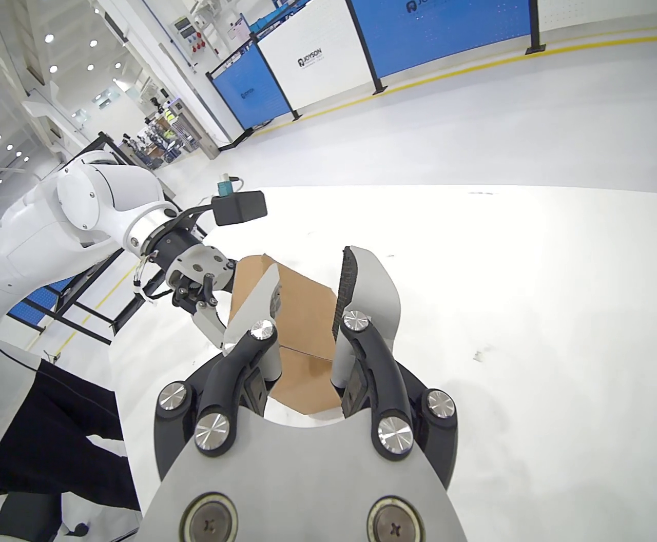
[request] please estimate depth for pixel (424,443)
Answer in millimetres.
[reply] Approximately 62 mm.
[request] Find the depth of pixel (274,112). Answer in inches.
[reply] The depth is 142.9 in.
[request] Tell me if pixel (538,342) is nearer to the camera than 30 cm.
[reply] Yes.
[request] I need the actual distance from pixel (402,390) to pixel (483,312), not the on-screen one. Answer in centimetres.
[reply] I'd say 22.0 cm.
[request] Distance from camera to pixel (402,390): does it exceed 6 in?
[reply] No.
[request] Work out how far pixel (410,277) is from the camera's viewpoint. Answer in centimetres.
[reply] Approximately 29.8 cm.
